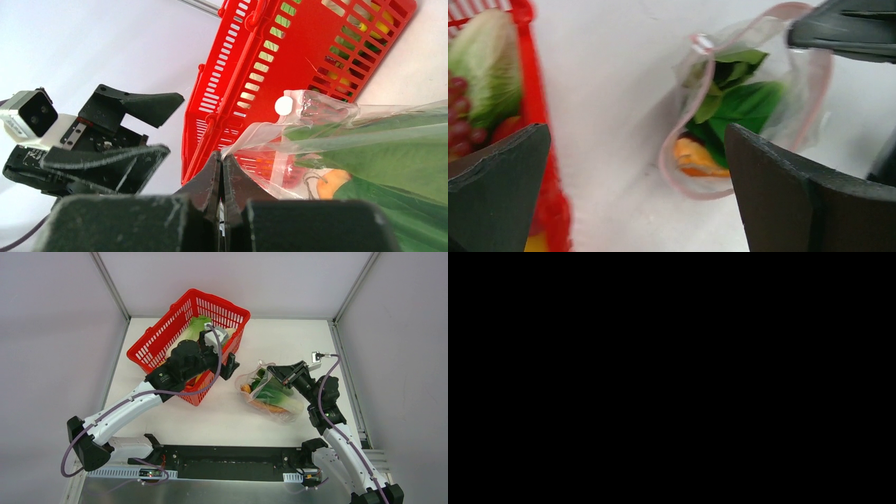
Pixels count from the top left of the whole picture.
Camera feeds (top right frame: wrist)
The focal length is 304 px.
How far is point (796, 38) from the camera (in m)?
0.205
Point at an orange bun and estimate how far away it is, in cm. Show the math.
Position in the image: (696, 160)
Endpoints: (675, 143), (712, 178)
Size in pixels = √((712 - 675)² + (178 - 143)²) = 51 px
Actual size ≈ 5.2 cm
Depth = focal length · actual size / size in pixels = 304 · 5.2 / 51 = 31.0 cm
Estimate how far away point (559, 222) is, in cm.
18.3
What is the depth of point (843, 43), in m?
0.200
